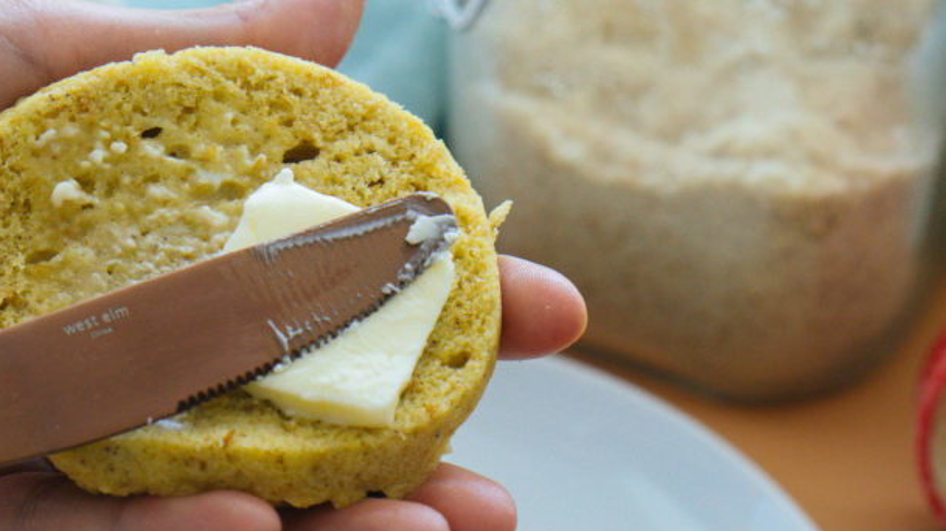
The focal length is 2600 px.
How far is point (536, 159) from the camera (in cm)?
58.8
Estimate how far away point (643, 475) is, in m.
0.597
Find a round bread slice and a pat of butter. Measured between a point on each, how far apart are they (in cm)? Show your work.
Round bread slice: at (182, 205), depth ≈ 46.8 cm
Pat of butter: at (361, 345), depth ≈ 44.7 cm
Difference in the image plane ≈ 4.0 cm
Depth difference = 46.8 - 44.7 = 2.1 cm
Straight-line distance = sqrt(difference in the image plane^2 + depth difference^2) = sqrt(4.0^2 + 2.1^2) = 4.5 cm
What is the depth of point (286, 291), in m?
0.445
